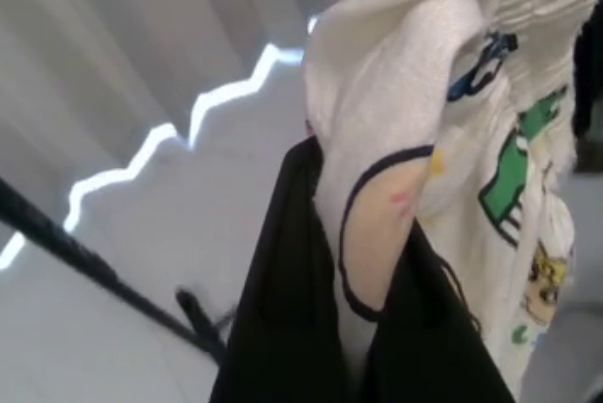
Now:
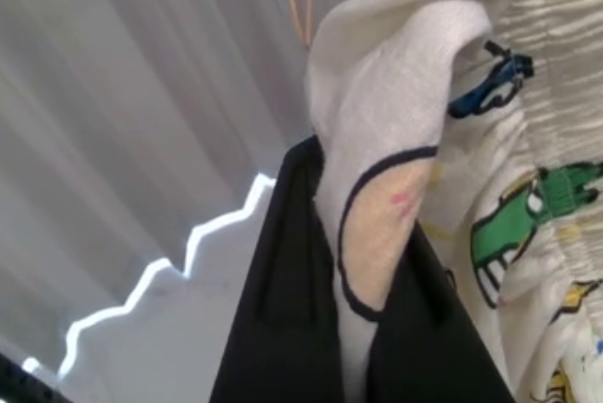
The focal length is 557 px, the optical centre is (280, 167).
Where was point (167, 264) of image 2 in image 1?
[171, 132]
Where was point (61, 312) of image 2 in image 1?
[64, 172]
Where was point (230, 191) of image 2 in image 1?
[239, 60]
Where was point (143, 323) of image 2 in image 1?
[147, 189]
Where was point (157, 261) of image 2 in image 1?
[161, 126]
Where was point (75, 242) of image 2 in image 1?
[79, 100]
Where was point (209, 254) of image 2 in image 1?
[215, 125]
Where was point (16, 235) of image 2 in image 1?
[19, 87]
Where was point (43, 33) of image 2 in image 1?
out of view
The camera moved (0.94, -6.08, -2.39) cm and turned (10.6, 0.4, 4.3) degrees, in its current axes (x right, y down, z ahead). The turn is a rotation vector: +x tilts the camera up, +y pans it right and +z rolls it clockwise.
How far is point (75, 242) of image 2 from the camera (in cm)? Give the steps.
Match in image 1: (79, 100)
Lens distortion: small
Corrected for the turn = (79, 100) rotated by (-10.6, -0.4, -4.3) degrees = (75, 219)
Parallax in y = 219 - 242 = -23 px
Pixels from centre = 219 - 167 = 52 px
Depth = (focal length * move down - pixels from centre * move ahead) / parallax = (557 * (-6.08) - 52 * (-2.39)) / (-23) = (-3386.56 - (-124.28)) / (-23) = -3262.28 / (-23) = 141.8 cm
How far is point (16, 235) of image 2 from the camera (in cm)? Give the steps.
Match in image 1: (19, 87)
Lens distortion: small
Corrected for the turn = (19, 87) rotated by (-10.6, -0.4, -4.3) degrees = (14, 210)
Parallax in y = 210 - 235 = -25 px
Pixels from centre = 210 - 167 = 43 px
Depth = (focal length * move down - pixels from centre * move ahead) / parallax = (557 * (-6.08) - 43 * (-2.39)) / (-25) = (-3386.56 - (-102.77)) / (-25) = -3283.79 / (-25) = 131.4 cm
